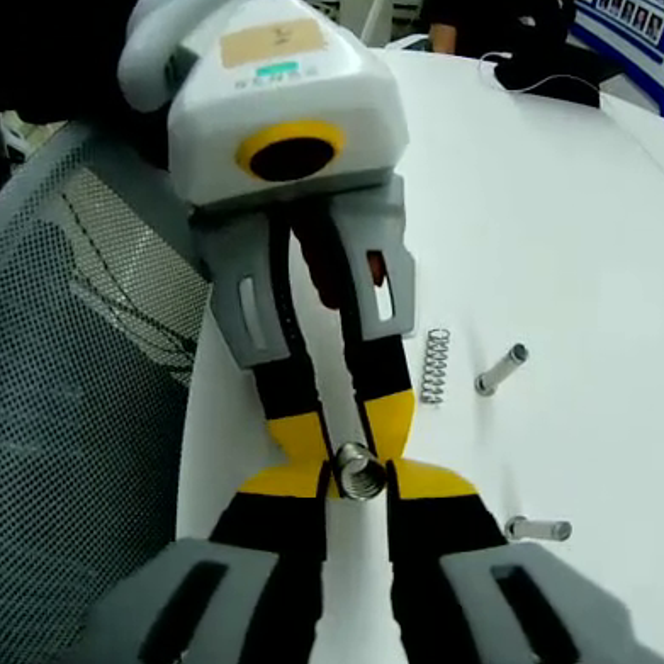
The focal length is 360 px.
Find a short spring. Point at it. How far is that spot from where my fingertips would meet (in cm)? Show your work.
Where the fingertips would meet: pixel (369, 457), depth ~ 12.5 cm
Short spring: pixel (438, 338), depth ~ 24.0 cm
Ahead = object depth - fingertip depth = 24.0 - 12.5 = 11.5 cm
Right of the fingertips ~ 5.0 cm
Down from the fingertips ~ -3.1 cm
Total distance = sqrt(ahead**2 + right**2 + down**2) = sqrt(11.5**2 + 5.0**2 + (-3.1)**2) = 12.9 cm
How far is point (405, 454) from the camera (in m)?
0.21
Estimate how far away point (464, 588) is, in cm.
4.4
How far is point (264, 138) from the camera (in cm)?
7.5
